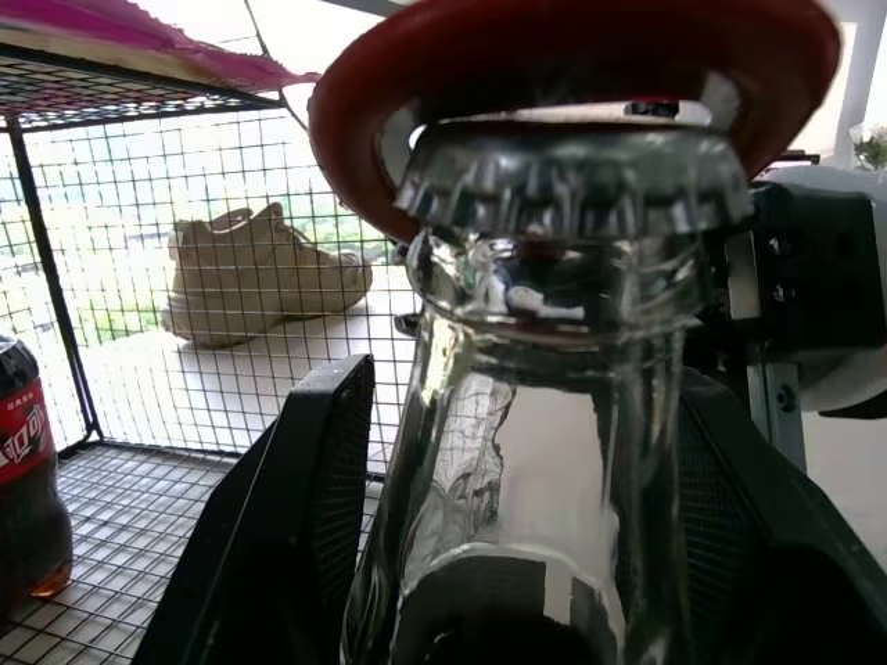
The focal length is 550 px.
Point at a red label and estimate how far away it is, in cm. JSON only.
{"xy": [25, 437], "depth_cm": 20.1}
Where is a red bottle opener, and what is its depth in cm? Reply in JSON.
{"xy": [448, 58], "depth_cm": 5.5}
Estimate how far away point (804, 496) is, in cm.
6.3
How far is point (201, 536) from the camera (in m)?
0.062
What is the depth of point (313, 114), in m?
0.064
